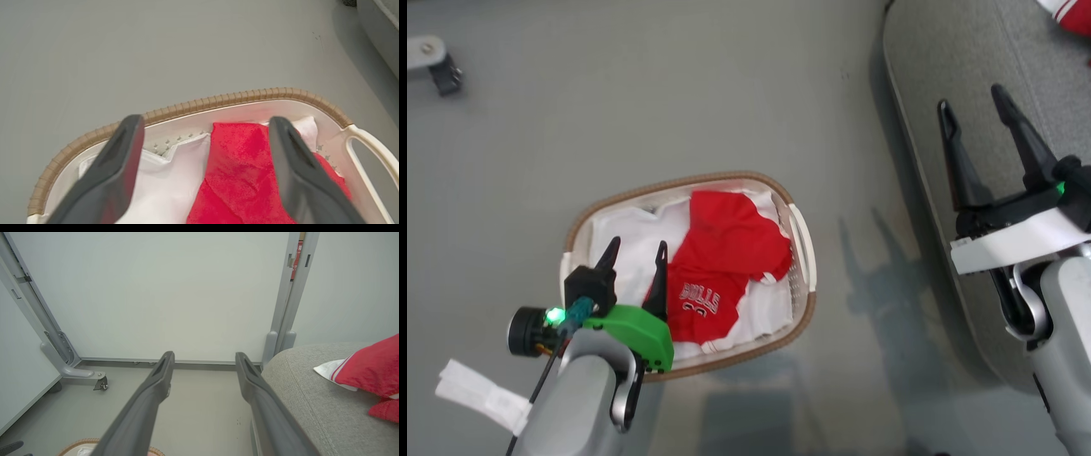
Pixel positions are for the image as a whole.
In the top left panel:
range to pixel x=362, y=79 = 528 mm
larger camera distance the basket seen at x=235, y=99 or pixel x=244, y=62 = pixel x=244, y=62
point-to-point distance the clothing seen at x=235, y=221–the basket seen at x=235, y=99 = 122 mm
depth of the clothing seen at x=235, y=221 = 310 mm
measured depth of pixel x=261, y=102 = 309 mm
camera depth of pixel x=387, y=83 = 530 mm
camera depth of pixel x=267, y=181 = 295 mm
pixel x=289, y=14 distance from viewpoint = 577 mm
